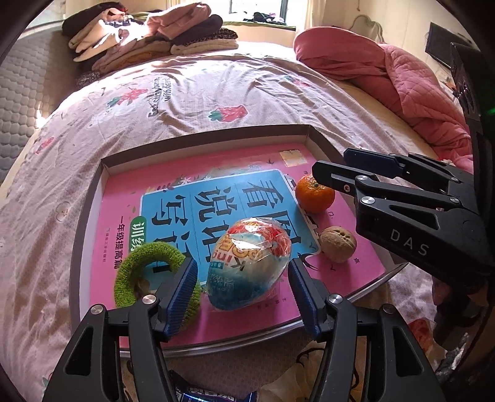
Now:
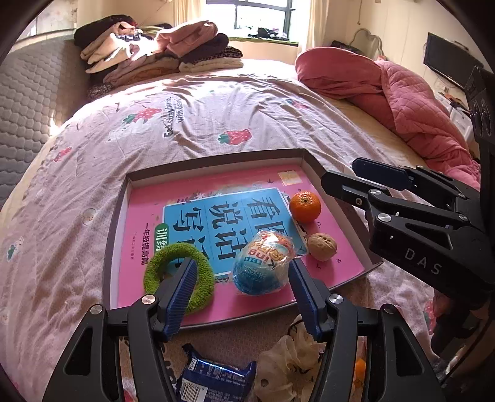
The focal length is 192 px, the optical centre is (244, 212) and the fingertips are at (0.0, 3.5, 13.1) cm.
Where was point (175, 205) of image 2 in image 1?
[155, 193]
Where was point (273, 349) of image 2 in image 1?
[279, 382]
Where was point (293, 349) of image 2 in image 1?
[304, 381]
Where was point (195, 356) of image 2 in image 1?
[180, 388]
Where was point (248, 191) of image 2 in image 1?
[244, 174]
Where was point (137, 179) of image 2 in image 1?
[114, 164]
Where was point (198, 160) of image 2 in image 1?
[184, 138]
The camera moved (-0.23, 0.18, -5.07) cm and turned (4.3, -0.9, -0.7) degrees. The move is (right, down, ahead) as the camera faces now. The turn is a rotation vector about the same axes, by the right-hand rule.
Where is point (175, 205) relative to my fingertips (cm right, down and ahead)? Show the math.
Same point in image 1: (155, 193)
Lens distortion: too large to triangulate
Estimated depth ~ 25.3 cm
Right of the camera ~ -9.6 cm
Down from the camera ~ -0.9 cm
From the fingertips = (right, down, depth) - fingertips = (-9.6, -0.9, 25.3) - (0.0, 3.5, 13.1) = (-9.6, -4.4, 12.2) cm
Is that point where the fingertips would close? no
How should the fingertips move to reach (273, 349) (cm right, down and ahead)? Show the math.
Same point in image 1: (279, 382)
Lens distortion: too large to triangulate
Estimated depth ~ 12.3 cm
Right of the camera ~ 2.3 cm
Down from the camera ~ 11.0 cm
From the fingertips = (right, down, depth) - fingertips = (2.3, 11.0, 12.3) - (0.0, 3.5, 13.1) = (2.3, 7.5, -0.8) cm
Is that point where the fingertips would close? no
